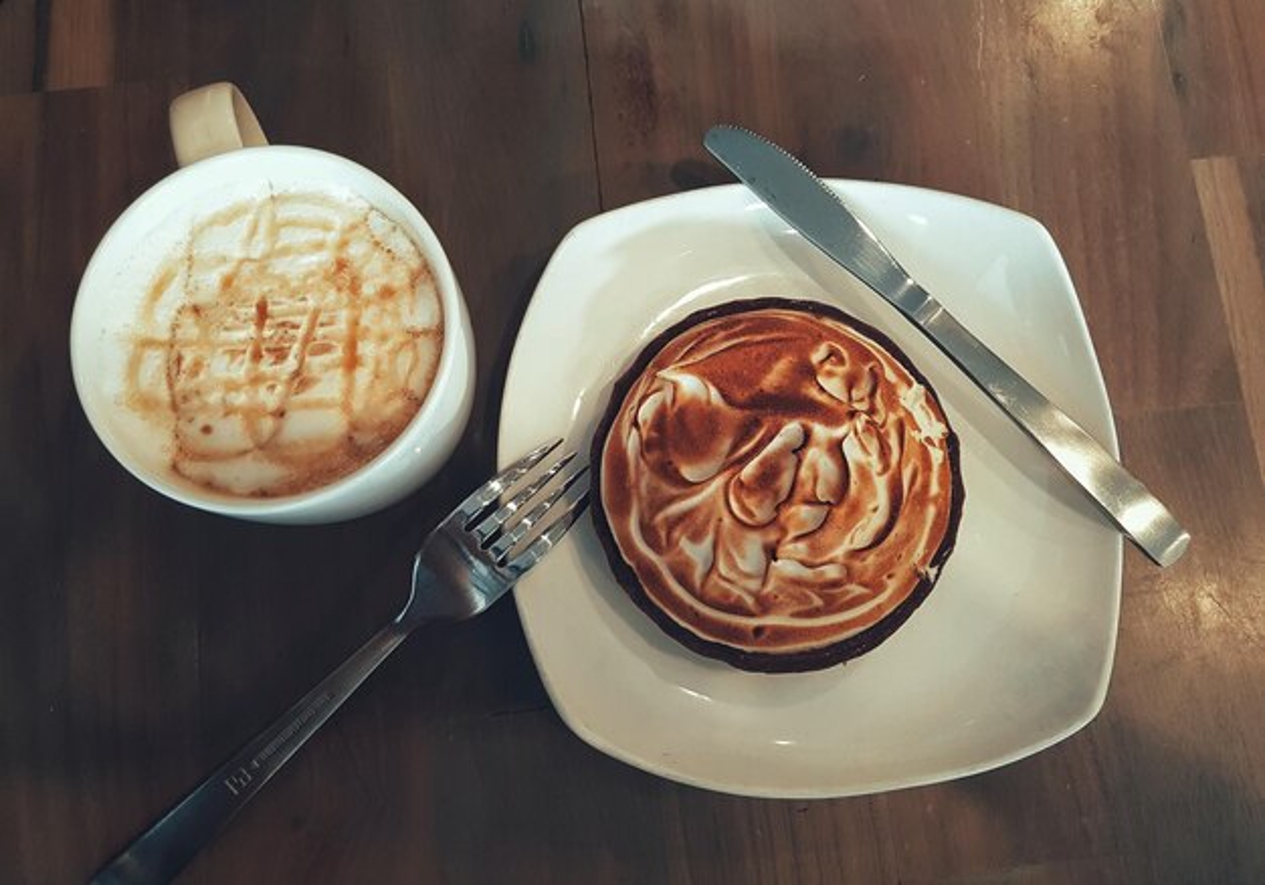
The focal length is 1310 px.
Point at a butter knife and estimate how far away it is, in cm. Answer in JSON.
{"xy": [946, 336], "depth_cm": 43.0}
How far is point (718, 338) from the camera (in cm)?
41.7
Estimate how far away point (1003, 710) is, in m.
0.408
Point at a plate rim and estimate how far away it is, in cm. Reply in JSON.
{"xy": [873, 784], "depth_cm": 39.2}
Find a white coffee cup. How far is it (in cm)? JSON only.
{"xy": [152, 237], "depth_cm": 38.5}
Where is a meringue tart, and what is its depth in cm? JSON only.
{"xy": [774, 485], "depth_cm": 39.1}
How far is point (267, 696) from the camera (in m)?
0.432
